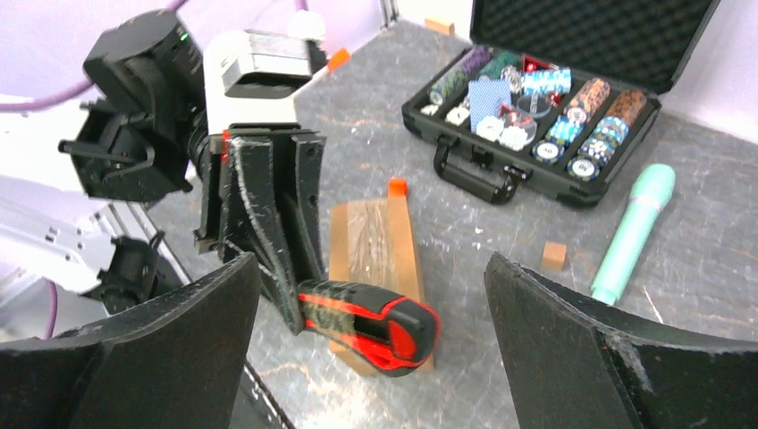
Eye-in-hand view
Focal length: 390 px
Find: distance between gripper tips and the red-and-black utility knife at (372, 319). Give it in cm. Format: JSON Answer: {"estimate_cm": 4.1}
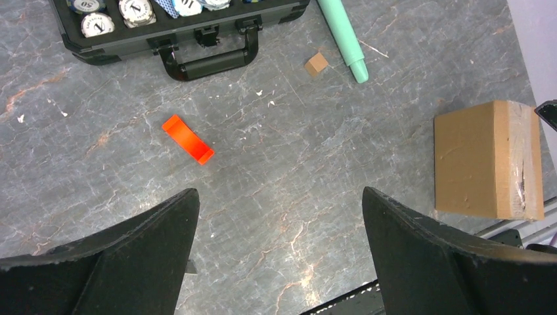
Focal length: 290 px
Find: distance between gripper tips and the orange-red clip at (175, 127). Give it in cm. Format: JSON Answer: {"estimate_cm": 28.9}
